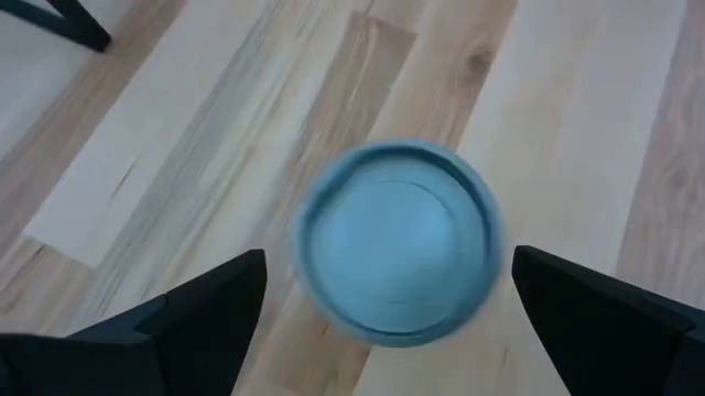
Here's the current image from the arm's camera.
Prompt: The point at (635, 359) vs the point at (539, 142): is the first one nearer the camera? Return a boolean.
Response: True

Prompt: Along the viewing direction, how far away is the point at (20, 77) in inches? Leave out the unit.
Response: 7.6

Prompt: Is it the point at (109, 164) or the point at (520, 264) that's farther from the camera?
Response: point at (109, 164)

Prompt: what depth is the point at (99, 176) at
Use inches. Leave out the unit.
Response: 7.1

